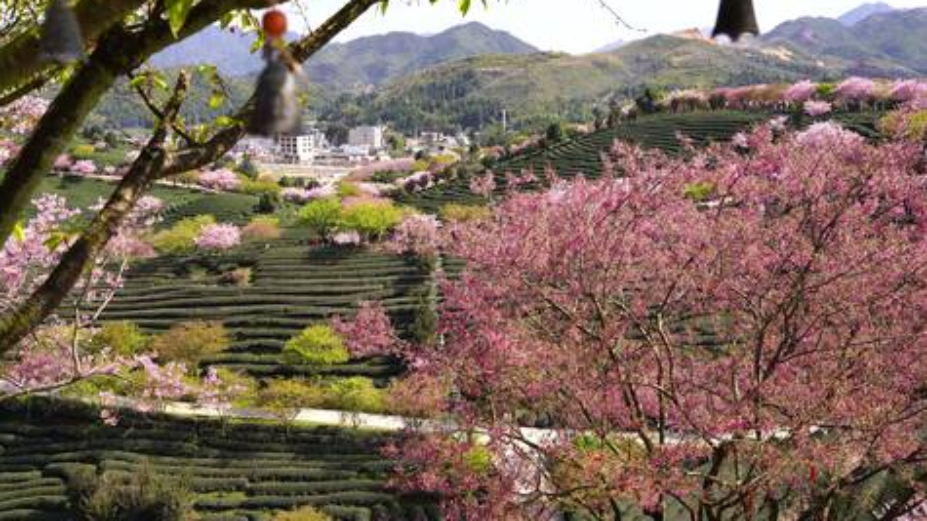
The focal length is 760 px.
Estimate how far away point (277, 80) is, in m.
1.48
